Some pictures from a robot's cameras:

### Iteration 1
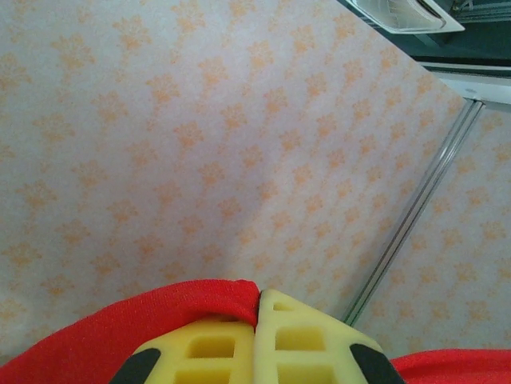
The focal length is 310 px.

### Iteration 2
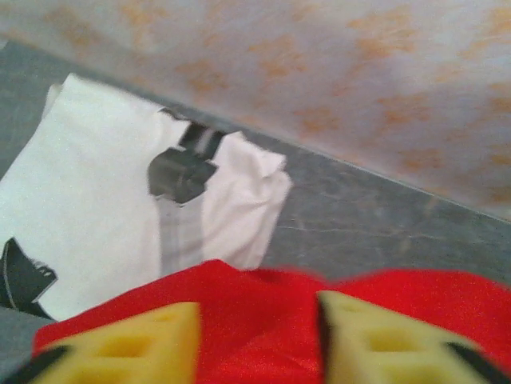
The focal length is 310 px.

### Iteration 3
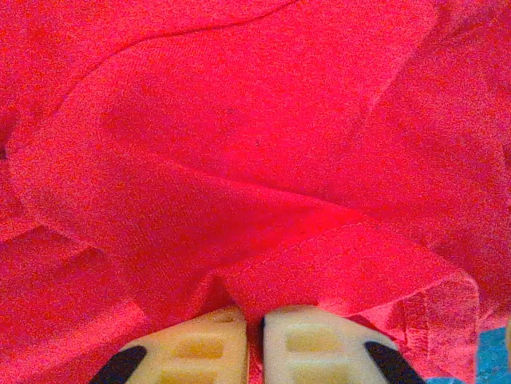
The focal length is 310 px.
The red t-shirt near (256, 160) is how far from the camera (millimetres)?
99
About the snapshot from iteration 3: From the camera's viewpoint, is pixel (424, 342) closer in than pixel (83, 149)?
No.
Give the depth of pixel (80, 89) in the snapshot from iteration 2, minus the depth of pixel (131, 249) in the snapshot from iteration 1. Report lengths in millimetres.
-355
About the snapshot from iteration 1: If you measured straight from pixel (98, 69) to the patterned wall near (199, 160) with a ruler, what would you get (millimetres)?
231
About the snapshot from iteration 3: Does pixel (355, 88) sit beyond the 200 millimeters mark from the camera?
No.
